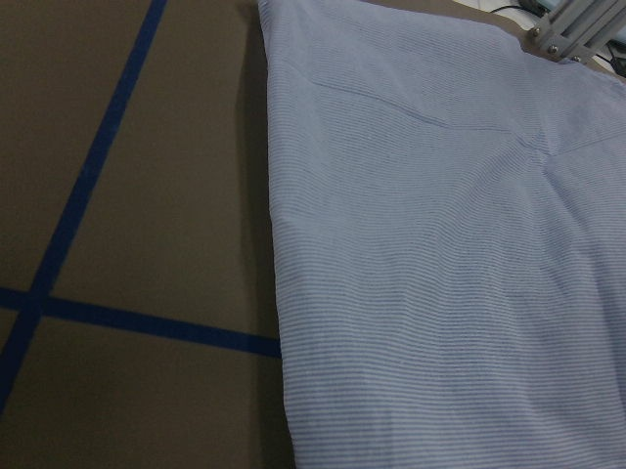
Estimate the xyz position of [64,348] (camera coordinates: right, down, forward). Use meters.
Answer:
(-0.118, 0.053, 0.214)

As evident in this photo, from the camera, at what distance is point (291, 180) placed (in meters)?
0.273

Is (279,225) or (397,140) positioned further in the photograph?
(397,140)

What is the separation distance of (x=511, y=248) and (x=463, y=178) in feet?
0.215

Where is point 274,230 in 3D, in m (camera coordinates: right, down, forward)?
(-0.022, -0.004, 0.257)

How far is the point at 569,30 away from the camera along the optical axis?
18.60 inches

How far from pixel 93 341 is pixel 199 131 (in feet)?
0.475

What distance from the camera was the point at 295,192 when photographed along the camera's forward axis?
27.0 cm

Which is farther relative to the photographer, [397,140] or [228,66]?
[397,140]

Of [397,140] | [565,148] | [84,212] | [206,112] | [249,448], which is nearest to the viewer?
[249,448]

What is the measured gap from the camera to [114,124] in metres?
0.276

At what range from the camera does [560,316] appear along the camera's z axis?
310 millimetres

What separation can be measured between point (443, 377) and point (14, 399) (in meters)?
0.212

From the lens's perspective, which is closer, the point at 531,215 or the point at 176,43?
the point at 176,43

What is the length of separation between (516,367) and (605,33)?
39.6 cm

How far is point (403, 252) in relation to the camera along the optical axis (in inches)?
11.44

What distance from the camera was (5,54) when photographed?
27.2 centimetres

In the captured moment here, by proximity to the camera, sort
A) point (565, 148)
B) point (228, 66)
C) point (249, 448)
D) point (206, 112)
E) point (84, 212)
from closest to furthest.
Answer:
1. point (249, 448)
2. point (84, 212)
3. point (206, 112)
4. point (228, 66)
5. point (565, 148)

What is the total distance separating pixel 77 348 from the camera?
21.6 cm

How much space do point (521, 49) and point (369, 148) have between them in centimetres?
27.4

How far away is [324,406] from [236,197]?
13.7 cm

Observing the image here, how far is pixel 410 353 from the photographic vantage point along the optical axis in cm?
24.7

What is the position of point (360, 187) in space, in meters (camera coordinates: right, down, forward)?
(0.032, -0.034, 0.310)
